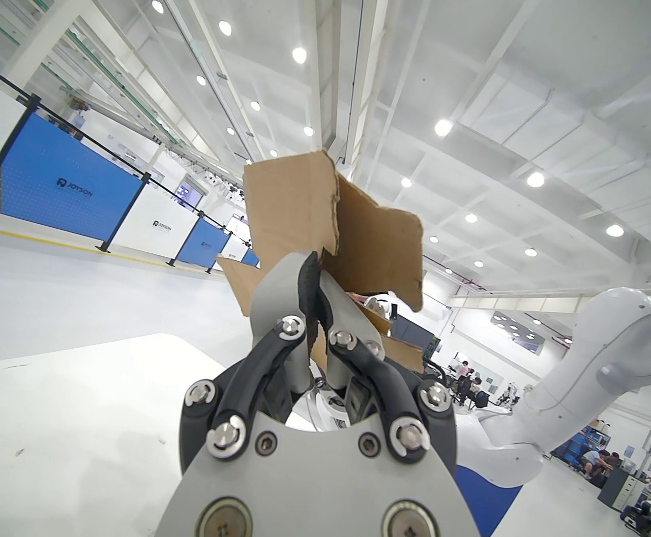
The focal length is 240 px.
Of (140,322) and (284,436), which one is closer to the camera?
(284,436)

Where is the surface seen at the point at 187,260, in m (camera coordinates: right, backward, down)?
(-2.462, -4.594, -0.277)

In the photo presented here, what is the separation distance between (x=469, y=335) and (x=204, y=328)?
6845 mm

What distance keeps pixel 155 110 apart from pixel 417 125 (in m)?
5.372

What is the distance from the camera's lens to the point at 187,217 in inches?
166.13

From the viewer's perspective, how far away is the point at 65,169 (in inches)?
88.18

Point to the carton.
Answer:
(299, 209)

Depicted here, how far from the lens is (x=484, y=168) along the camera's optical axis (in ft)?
13.613

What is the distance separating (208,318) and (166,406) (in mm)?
2778

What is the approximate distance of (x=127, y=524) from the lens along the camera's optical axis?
215mm

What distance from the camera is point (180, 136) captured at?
18.301ft

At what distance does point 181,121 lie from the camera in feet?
18.233

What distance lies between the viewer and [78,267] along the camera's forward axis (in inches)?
87.18

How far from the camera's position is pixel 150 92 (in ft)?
15.362

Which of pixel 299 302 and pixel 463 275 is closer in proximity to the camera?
pixel 299 302

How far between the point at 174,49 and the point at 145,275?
4.154 meters

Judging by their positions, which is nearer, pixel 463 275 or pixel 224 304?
pixel 224 304

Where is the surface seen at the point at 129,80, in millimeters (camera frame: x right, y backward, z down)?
(-3501, -4207, -3631)
